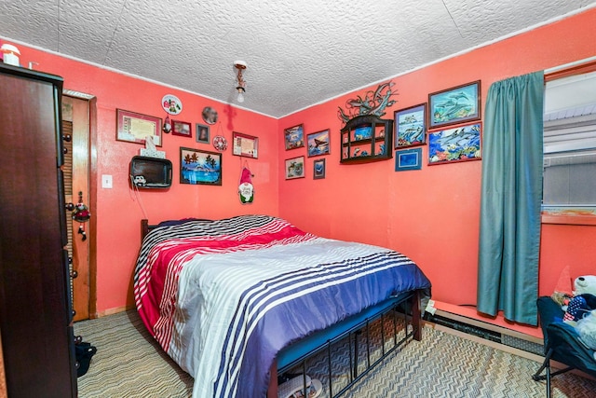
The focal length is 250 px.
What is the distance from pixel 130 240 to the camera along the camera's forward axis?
100.0 inches

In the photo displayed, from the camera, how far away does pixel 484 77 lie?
78.9 inches

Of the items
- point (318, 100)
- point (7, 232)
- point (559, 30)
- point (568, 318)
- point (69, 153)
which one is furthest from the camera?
point (318, 100)

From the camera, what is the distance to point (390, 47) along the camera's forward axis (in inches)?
80.6

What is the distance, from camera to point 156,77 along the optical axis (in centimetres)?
258

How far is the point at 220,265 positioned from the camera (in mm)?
1469

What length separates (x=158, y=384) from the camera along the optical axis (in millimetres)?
1519

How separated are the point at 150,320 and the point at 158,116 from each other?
2.01 metres

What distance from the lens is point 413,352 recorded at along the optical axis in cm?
184

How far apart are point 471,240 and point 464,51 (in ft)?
5.15

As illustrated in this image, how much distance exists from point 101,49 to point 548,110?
3521 mm

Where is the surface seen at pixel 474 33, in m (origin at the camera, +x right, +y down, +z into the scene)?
(1.33, -1.25, 1.88)

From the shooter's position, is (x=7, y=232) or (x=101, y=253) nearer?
(x=7, y=232)

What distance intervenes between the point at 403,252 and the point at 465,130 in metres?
1.21

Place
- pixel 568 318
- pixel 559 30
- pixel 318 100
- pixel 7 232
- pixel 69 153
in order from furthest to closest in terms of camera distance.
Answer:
pixel 318 100, pixel 69 153, pixel 559 30, pixel 568 318, pixel 7 232

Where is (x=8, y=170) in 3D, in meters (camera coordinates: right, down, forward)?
(-0.94, -0.09, 0.81)

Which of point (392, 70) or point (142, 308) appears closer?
point (142, 308)

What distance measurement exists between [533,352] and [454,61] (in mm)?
2312

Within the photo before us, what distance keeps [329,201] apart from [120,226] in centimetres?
226

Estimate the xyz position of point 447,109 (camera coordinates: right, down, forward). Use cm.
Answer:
(130, -78, 218)

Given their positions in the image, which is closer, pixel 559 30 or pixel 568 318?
pixel 568 318

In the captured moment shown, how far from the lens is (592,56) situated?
62.9 inches

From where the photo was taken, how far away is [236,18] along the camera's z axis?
1719mm
